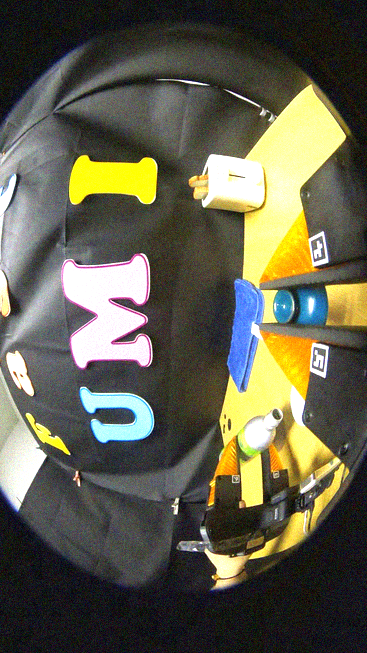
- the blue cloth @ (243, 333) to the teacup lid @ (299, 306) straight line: 523 mm.
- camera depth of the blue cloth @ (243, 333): 599 mm.
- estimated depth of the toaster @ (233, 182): 322 mm.
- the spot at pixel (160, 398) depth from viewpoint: 735 mm.
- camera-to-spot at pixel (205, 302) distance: 622 mm.
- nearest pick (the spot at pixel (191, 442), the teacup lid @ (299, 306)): The teacup lid @ (299, 306).
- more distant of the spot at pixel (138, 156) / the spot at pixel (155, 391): The spot at pixel (155, 391).
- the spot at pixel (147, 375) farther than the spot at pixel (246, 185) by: 356 mm.
